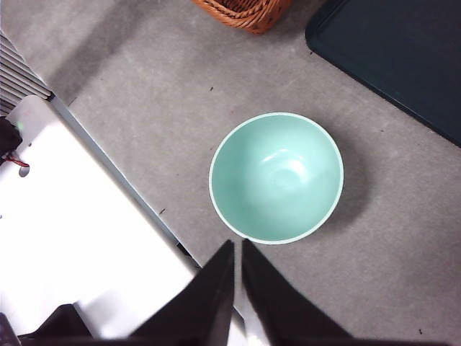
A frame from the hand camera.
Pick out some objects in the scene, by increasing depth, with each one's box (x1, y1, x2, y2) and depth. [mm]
black tray: [305, 0, 461, 146]; 329 mm
mint green bowl: [209, 112, 344, 244]; 338 mm

